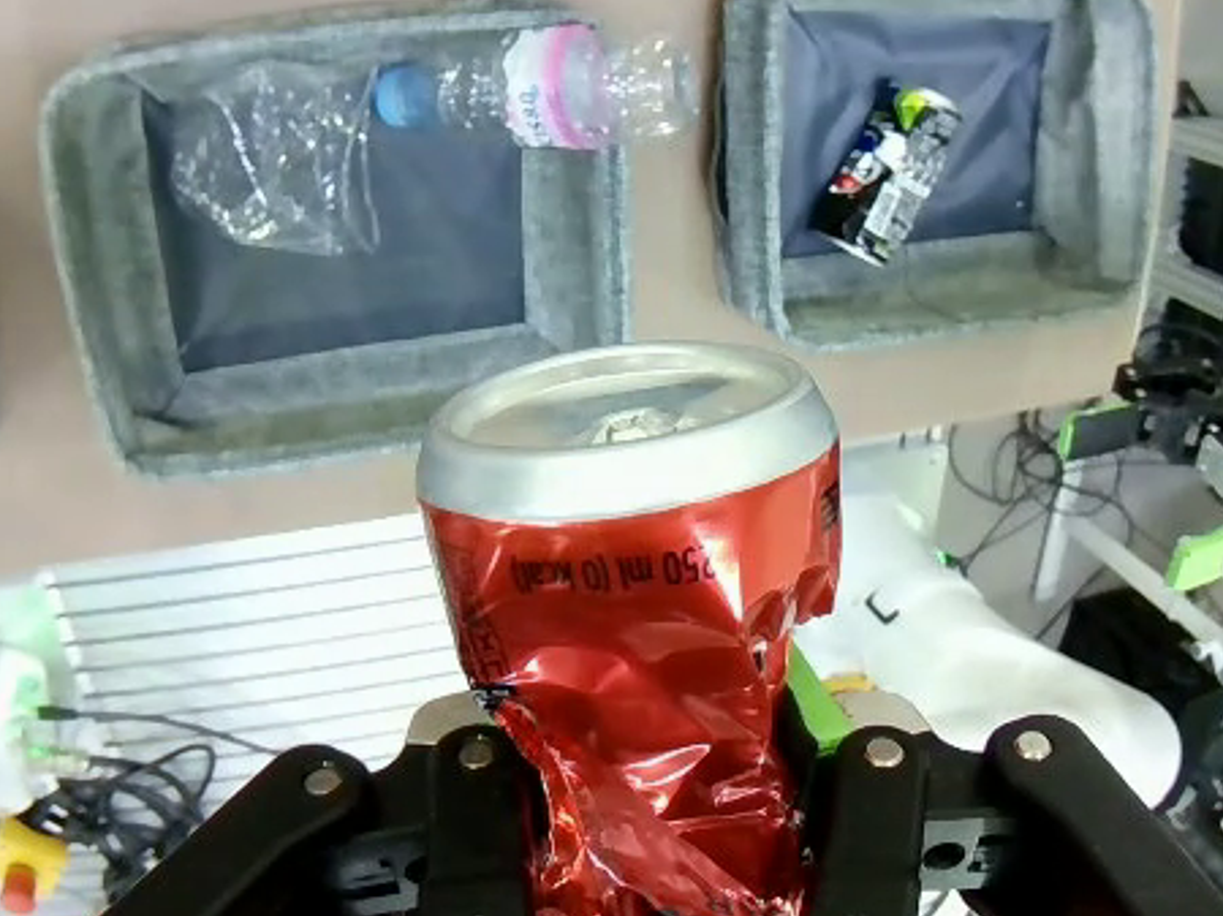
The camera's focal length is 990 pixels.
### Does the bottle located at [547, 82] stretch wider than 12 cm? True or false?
False

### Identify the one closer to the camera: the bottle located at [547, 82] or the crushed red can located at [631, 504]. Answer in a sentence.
Depth-wise, of the bottle located at [547, 82] and the crushed red can located at [631, 504], the nearer is the crushed red can.

